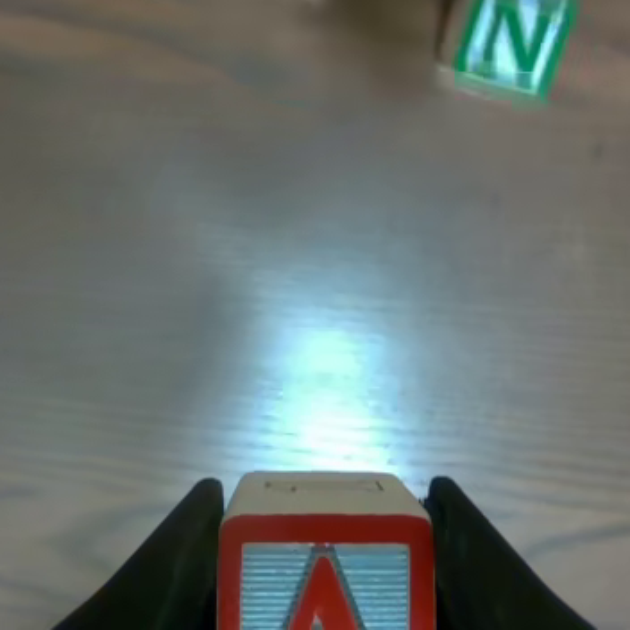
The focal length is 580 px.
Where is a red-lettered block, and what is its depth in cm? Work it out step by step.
Location: (324, 532)
Edges: (221, 551), (432, 551)
Size in pixels = 432 - 221 = 211 px
True size ~ 2.6 cm
Depth = focal length * true size / size in pixels = 580 * 2.6 / 211 = 7.1 cm
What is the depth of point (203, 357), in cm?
24.1
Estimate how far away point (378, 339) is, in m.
0.235
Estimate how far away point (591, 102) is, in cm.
19.8
